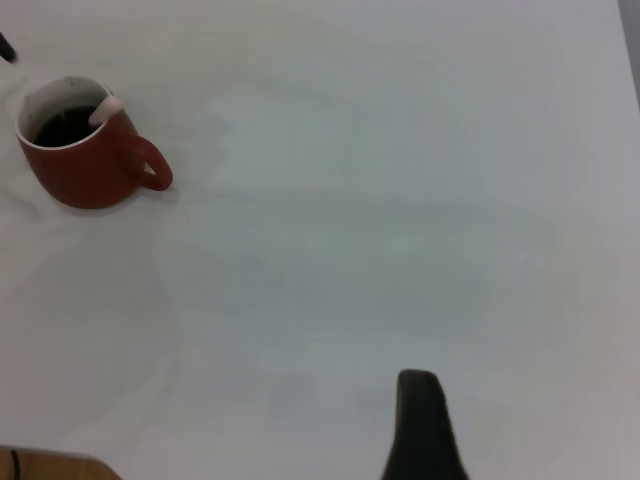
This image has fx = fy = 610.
1. Which of pixel (265, 423) and pixel (297, 120) is at the front, depth-wise?
pixel (265, 423)
2. Measure the straight-line distance from pixel (289, 284) to pixel (265, 423). [centimetres]
11.8 centimeters
3. camera to pixel (162, 361) distance pls
[centimetres]
49.1 centimeters
4. Pixel (70, 384) is how far from the camera, in centimetres?
48.1 centimeters
5. 20 centimeters: is pixel (289, 284) farther than that from the camera?
yes
